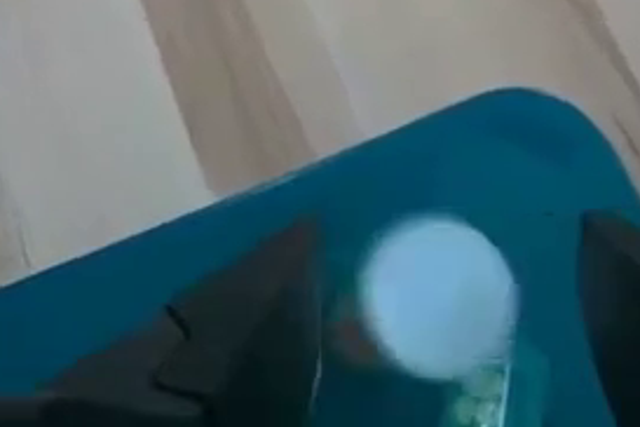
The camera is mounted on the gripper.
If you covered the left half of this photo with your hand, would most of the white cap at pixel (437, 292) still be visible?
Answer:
Yes
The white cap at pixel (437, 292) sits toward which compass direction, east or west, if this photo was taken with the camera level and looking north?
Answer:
East
